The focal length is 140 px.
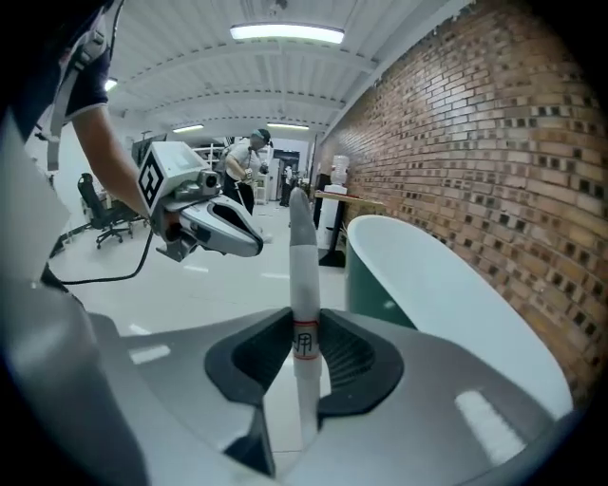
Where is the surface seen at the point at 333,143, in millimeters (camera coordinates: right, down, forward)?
(586, -2299, 3010)

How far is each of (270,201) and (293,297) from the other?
5065 mm

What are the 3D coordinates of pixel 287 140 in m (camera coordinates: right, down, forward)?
(-0.691, -3.186, 3.979)

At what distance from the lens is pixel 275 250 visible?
5.662 feet

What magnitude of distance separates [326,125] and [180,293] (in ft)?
16.38

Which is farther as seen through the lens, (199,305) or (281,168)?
(281,168)

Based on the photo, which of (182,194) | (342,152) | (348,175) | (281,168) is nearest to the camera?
(182,194)

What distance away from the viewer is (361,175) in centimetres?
176.2

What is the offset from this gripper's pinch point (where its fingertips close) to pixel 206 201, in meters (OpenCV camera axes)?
(-0.131, -0.105, 0.060)

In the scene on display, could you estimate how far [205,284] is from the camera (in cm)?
99.3

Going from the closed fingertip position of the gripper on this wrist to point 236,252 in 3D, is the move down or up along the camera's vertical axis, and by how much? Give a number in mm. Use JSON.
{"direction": "up", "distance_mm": 38}

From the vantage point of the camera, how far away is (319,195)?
44.44 inches

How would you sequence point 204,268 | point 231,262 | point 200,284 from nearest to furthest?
point 200,284 < point 204,268 < point 231,262

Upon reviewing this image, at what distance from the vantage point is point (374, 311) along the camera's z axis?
35.0cm

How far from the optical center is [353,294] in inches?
18.05

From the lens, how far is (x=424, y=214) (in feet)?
2.77

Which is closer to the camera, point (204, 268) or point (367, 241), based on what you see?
point (367, 241)

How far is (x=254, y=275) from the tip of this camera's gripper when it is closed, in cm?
123.6

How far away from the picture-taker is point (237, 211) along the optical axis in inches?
7.34

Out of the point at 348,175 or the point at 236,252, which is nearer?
the point at 236,252

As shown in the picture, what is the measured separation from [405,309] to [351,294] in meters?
0.22

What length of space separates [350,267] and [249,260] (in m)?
1.22

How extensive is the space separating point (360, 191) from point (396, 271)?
4.492ft

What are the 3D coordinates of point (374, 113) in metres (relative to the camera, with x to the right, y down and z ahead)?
(0.806, -1.567, 1.329)

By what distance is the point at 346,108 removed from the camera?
217.7 cm

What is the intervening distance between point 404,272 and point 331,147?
11.612 feet

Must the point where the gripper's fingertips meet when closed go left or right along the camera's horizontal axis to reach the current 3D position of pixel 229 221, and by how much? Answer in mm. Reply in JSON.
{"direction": "left", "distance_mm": 108}
